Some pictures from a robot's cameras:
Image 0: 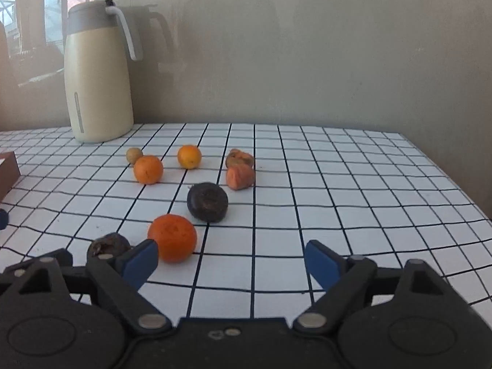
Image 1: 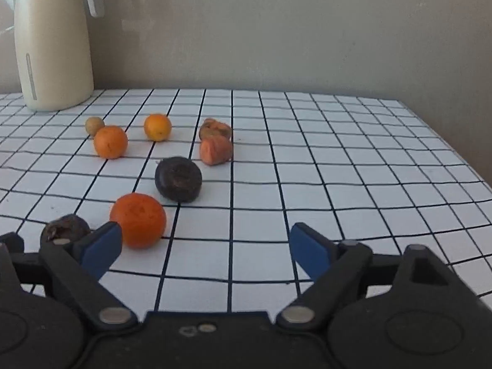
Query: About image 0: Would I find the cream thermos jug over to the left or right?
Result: left
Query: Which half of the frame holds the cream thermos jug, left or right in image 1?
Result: left
